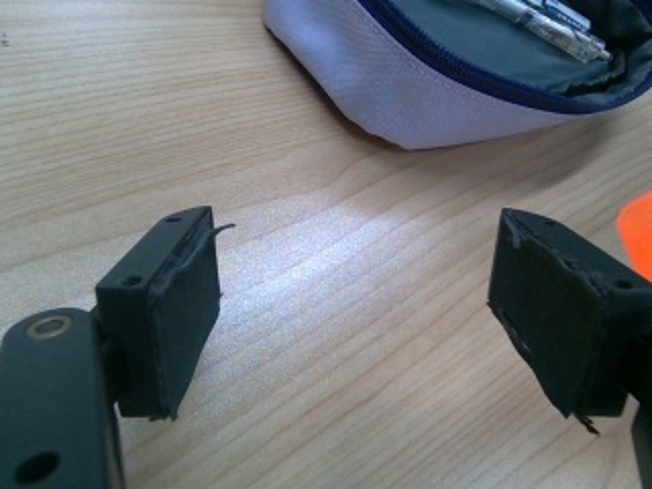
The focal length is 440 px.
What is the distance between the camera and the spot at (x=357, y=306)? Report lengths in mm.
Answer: 139 mm
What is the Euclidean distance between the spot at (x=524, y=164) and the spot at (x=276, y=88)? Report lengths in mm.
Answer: 119 mm
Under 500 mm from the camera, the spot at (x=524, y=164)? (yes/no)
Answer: Yes
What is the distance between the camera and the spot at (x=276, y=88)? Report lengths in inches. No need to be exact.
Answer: 7 in
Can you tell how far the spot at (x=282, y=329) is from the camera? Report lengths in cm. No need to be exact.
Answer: 13 cm
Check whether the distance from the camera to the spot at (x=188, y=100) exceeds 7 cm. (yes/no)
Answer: Yes
